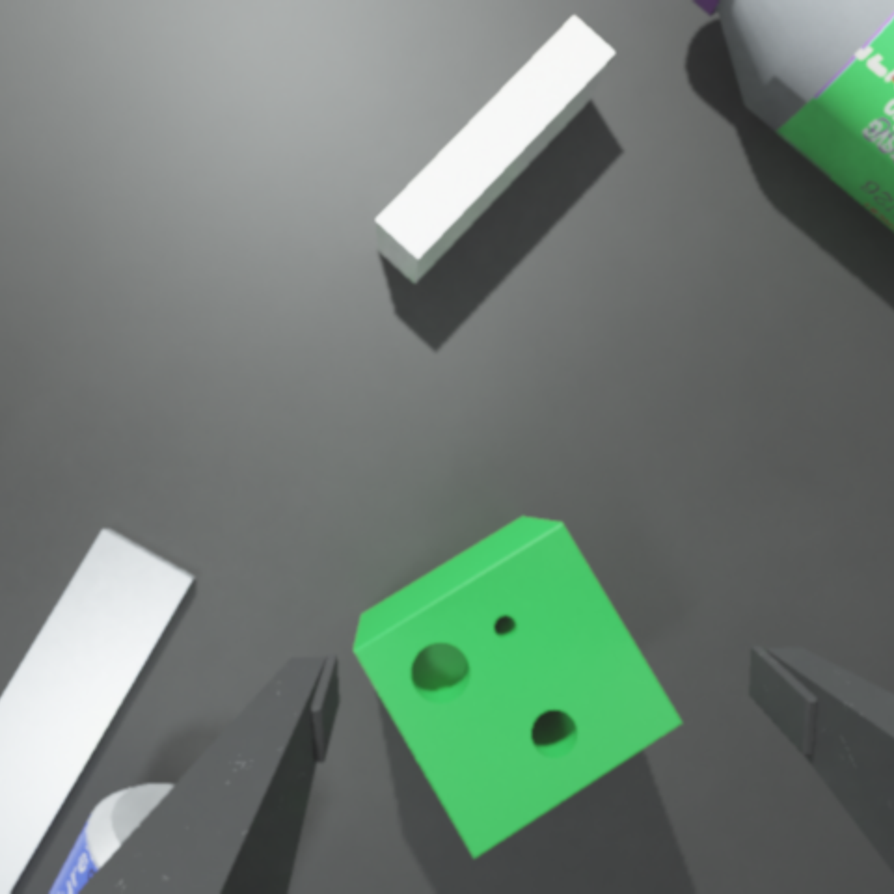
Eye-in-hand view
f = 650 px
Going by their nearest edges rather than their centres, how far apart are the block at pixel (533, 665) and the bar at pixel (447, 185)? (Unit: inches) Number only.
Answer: 3
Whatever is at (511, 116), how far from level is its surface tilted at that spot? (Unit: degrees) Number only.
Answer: 0
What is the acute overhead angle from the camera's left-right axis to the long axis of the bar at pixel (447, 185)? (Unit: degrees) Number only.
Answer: 48
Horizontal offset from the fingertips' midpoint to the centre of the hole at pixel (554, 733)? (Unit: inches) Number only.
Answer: 1
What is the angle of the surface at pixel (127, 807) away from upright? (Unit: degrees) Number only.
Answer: 0
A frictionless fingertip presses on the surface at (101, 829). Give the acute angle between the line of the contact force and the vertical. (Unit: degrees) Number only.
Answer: 70
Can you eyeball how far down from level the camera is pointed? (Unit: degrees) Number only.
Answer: 83
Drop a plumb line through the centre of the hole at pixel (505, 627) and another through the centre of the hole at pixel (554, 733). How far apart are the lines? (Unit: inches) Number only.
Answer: 1
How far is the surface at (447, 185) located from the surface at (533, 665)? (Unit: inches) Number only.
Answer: 6
